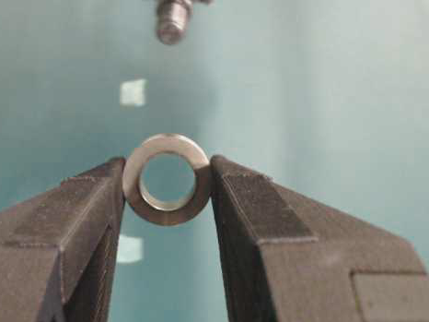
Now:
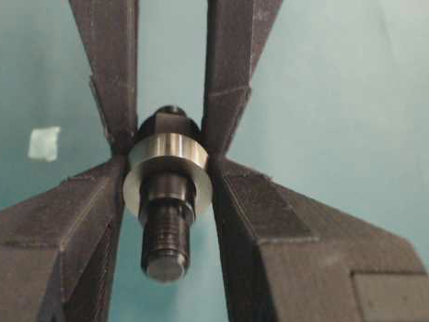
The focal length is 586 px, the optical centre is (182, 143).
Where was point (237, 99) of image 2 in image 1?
moved
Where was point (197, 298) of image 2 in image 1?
hidden
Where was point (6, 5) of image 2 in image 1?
out of view
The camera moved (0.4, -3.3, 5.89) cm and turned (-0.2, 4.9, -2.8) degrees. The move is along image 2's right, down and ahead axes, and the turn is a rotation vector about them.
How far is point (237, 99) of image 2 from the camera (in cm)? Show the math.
In image 1: it moved, so can't triangulate
Estimated depth ≈ 12.4 cm
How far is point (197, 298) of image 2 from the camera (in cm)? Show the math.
In image 1: hidden, so can't triangulate
Estimated depth ≈ 23.7 cm
